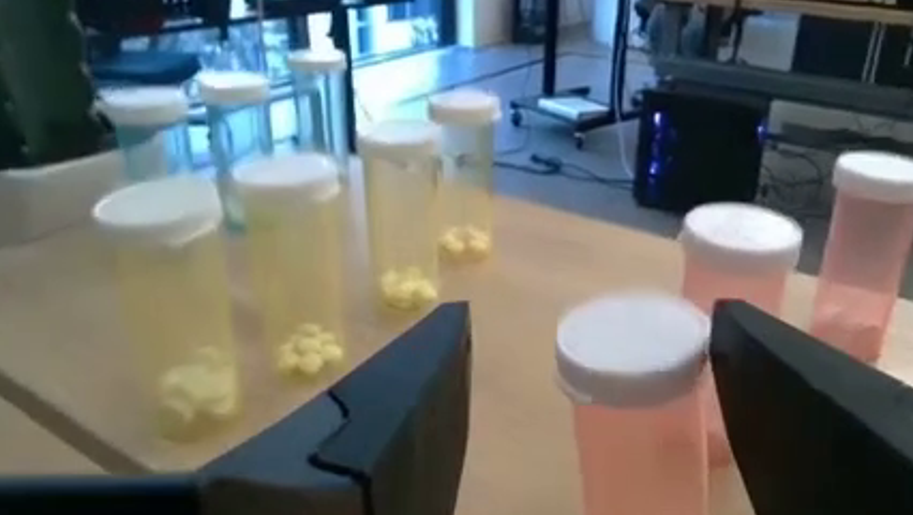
Which side, left or right, should the arm veer to avoid clipping the pink-red bottle located at (740, 241)?
A) left
B) right
-> A) left
In standard pixel coordinates, does the pink-red bottle located at (740, 241) have a larger x-coordinate than the pink bottle located at (881, 183)?
A) yes
B) no
-> B) no
After exchanging the two side halves of this picture, would the right half contain the pink bottle located at (881, 183)?
A) yes
B) no
-> B) no
